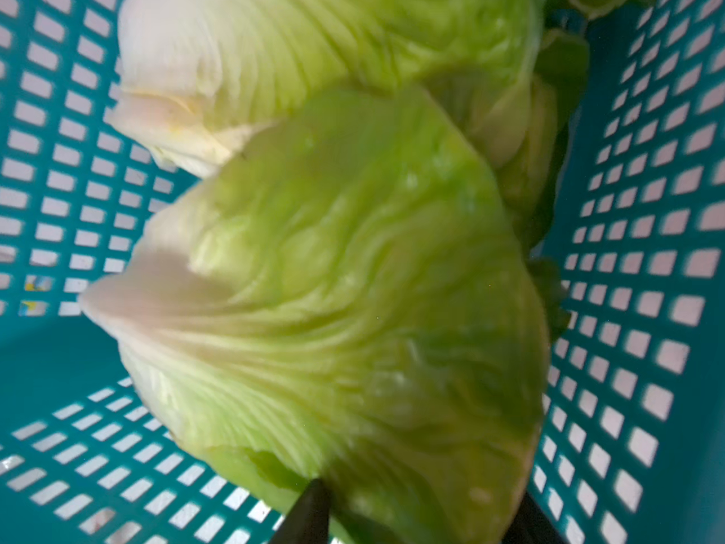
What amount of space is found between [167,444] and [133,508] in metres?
0.029

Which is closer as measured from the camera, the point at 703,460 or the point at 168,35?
the point at 703,460

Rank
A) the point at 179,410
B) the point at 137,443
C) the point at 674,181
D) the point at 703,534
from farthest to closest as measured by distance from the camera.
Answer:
the point at 137,443
the point at 179,410
the point at 674,181
the point at 703,534

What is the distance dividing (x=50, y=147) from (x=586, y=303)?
0.222 m

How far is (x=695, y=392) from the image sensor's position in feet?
0.227

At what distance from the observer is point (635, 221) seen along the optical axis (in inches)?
4.25

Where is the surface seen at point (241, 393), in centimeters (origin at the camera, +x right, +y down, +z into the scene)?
(-2.9, 2.8, 9.9)

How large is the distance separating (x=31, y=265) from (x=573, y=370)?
0.734 ft

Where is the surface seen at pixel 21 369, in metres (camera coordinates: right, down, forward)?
(-0.143, 0.039, 0.181)

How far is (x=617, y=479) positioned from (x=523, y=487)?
0.032 m

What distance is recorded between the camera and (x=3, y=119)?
166 millimetres

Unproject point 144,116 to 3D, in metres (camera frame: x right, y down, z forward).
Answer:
(-0.077, -0.052, 0.150)

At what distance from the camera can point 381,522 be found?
0.081 m

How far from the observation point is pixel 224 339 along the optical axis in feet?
0.323

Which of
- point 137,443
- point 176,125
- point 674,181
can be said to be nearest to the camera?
point 674,181

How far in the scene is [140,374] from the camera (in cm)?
12.8

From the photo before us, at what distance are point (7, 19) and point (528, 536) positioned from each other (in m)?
0.229

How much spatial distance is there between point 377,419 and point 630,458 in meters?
0.063

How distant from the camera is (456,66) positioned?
79 mm

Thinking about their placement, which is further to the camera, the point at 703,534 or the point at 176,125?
the point at 176,125

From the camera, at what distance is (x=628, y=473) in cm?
8.1

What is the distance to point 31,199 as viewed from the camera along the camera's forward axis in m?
0.178
